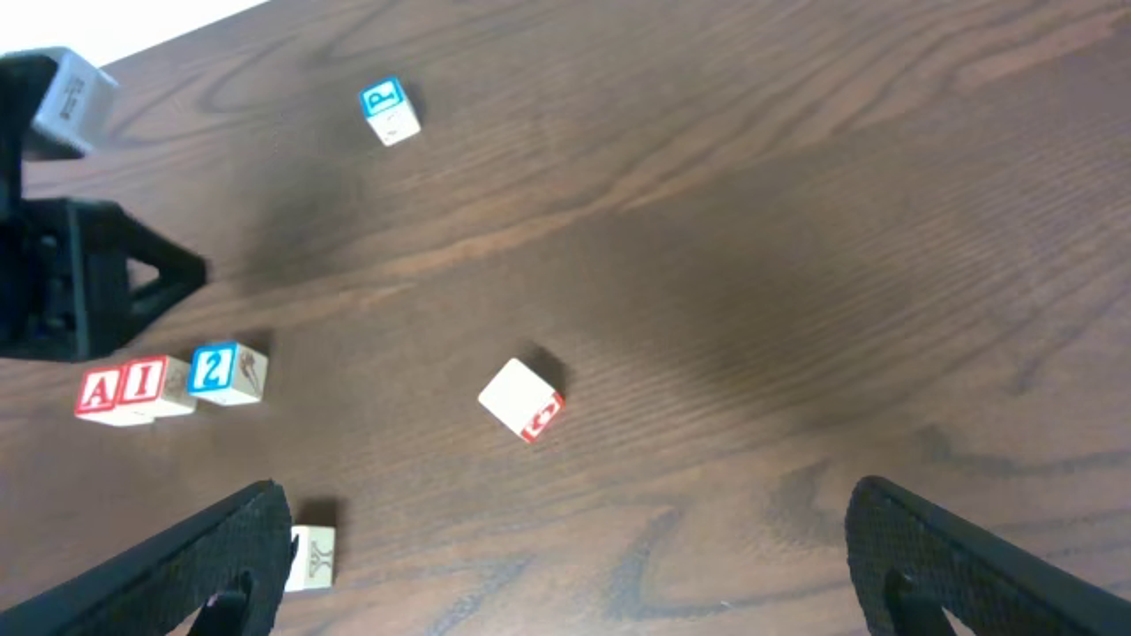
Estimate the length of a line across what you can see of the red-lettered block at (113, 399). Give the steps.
Real size ≈ 3.6 cm
Edges: (113, 368), (113, 424)
Size in the image = 424 - 368 = 56 px
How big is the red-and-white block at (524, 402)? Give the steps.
Real size ≈ 3.7 cm
Edges: (496, 378), (548, 423)
Size in the image = sqrt((548 - 496)^2 + (423 - 378)^2) = 69 px
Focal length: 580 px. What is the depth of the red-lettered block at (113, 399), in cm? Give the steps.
Distance = focal length * real size / size in the image = 580 * 3.6 / 56 = 37.3 cm
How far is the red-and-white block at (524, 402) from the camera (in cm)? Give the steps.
Distance = focal length * real size / size in the image = 580 * 3.7 / 69 = 31.1 cm
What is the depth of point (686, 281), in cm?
33.9
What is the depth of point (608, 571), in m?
0.288
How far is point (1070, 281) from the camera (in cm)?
29.8
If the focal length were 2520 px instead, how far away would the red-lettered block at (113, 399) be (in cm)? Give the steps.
Distance = focal length * real size / size in the image = 2520 * 3.6 / 56 = 162.0 cm
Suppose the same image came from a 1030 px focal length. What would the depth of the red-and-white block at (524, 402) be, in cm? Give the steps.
Distance = focal length * real size / size in the image = 1030 * 3.7 / 69 = 55.2 cm
